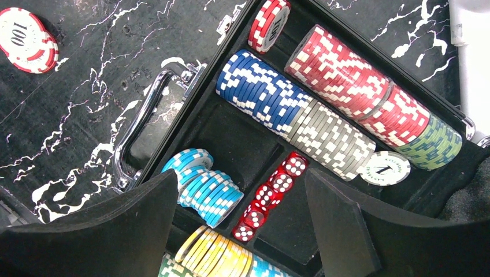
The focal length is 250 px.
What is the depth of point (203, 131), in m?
0.220
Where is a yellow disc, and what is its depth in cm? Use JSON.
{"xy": [193, 238], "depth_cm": 21.6}
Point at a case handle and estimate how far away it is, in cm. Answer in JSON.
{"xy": [175, 72], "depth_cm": 21.6}
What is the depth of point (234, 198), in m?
0.207
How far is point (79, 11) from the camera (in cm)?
20.5
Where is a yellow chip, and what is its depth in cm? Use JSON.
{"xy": [189, 259], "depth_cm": 21.1}
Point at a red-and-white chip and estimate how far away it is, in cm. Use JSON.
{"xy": [271, 18], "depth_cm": 16.5}
